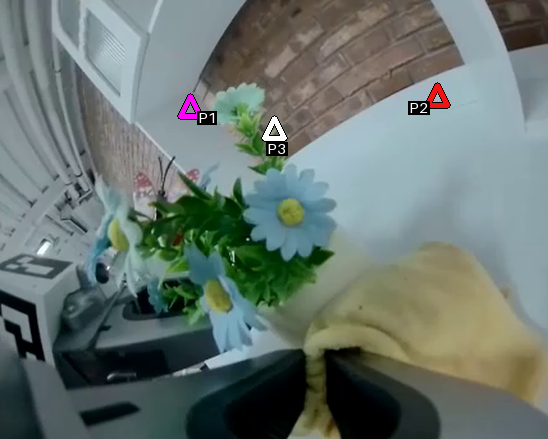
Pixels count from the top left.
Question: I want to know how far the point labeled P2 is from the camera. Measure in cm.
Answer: 30.3

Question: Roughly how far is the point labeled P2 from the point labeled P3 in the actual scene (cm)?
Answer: 53.7

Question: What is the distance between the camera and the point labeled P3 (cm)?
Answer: 71.7

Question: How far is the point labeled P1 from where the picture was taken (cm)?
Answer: 67.2

